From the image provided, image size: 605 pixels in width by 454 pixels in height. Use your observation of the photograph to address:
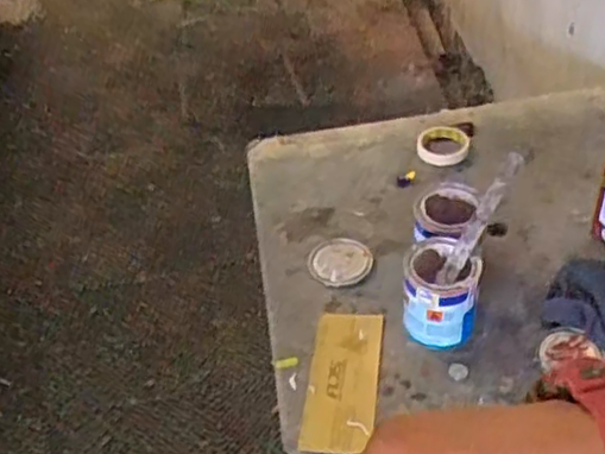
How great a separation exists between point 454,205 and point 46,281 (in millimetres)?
1319

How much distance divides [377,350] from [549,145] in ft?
2.038

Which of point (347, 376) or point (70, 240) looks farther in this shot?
point (70, 240)

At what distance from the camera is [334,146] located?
55.09 inches

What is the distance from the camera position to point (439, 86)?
8.986 ft

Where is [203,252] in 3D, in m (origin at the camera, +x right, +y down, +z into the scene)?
(-0.265, 0.069, 2.086)

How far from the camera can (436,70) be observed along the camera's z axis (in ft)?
8.870

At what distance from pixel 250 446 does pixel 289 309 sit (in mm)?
709

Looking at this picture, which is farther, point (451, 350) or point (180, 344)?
point (180, 344)

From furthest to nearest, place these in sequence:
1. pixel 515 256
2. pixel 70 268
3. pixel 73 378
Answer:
pixel 70 268 → pixel 73 378 → pixel 515 256

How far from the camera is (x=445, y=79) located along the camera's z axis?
107.60 inches

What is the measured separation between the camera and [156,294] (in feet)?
6.749

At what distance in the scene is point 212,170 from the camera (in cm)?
220.4

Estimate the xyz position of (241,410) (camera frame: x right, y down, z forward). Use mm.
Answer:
(-143, 439, 1827)

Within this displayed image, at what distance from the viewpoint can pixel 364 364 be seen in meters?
1.039

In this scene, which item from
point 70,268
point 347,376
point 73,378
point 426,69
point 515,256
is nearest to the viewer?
point 347,376

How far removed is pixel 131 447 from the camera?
175.3 cm

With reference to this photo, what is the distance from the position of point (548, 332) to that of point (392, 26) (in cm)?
205.3

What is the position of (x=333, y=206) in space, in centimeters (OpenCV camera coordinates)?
(5.3, -3.5, 127.8)

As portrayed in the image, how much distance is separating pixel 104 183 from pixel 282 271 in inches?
43.20

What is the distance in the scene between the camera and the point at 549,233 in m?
1.232

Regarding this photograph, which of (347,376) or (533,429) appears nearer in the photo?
(533,429)

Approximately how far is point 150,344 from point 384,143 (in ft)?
2.960
